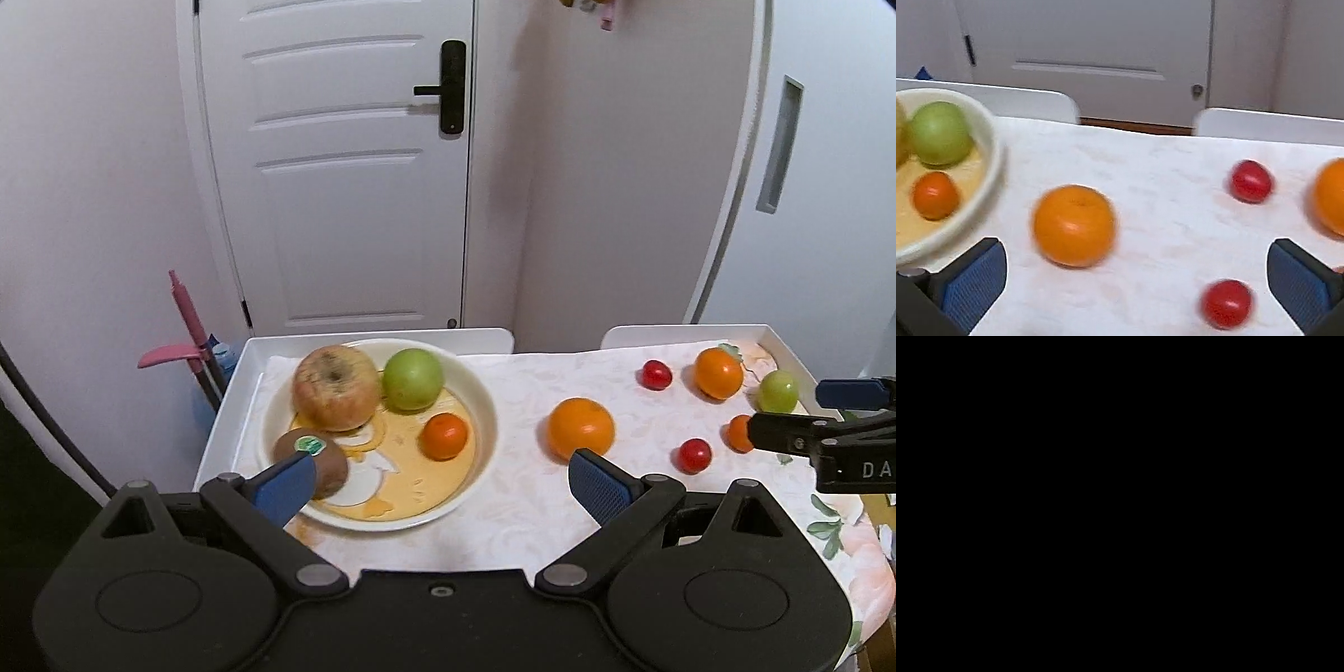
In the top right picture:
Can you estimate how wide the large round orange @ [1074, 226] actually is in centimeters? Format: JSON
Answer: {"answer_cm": 5.7}
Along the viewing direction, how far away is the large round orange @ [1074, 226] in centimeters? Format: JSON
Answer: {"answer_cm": 30.6}
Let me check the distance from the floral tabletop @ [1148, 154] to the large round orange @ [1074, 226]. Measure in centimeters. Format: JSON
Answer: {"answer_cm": 11.8}
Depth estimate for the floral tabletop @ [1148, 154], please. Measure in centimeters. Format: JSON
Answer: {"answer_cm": 40.5}
